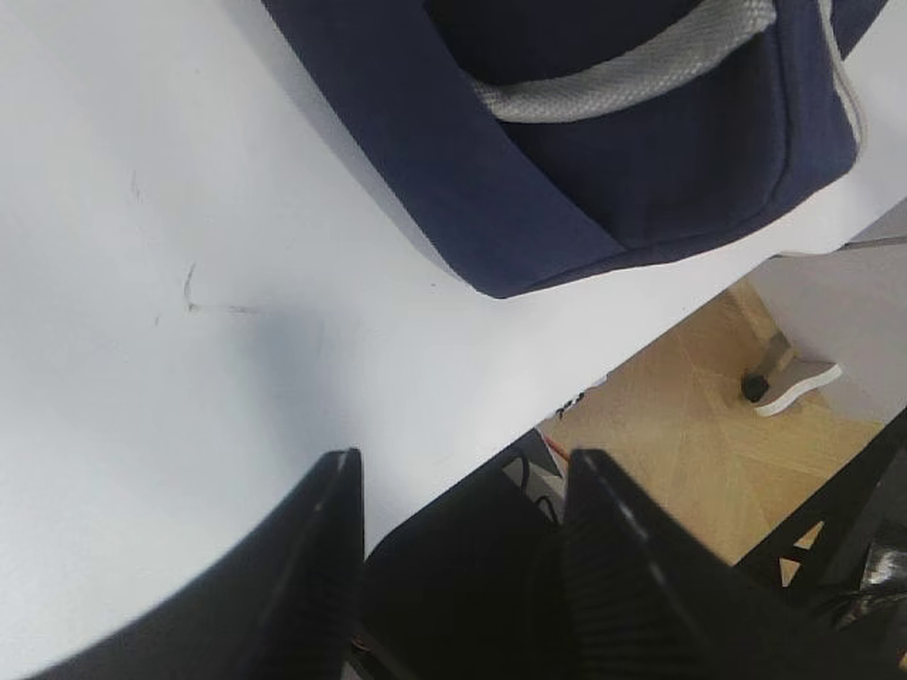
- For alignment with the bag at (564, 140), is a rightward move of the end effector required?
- Yes
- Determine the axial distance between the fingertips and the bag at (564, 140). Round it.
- 12 cm
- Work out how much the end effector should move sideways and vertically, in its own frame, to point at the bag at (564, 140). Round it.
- Right: 3 cm, then up: 5 cm
